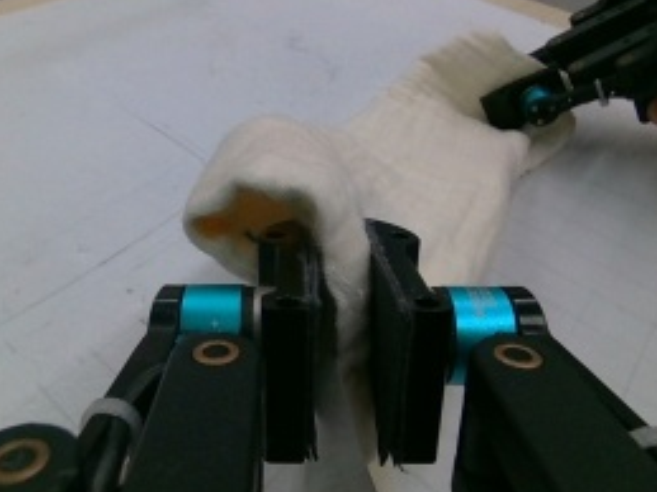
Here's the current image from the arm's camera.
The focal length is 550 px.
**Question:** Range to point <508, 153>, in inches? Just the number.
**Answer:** 11.1

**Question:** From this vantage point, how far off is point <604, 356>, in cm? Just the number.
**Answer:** 21.2

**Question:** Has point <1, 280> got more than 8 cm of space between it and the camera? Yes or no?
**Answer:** yes

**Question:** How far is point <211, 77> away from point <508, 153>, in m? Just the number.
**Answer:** 0.171

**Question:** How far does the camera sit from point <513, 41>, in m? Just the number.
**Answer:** 0.418

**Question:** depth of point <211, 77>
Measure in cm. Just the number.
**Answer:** 31.9

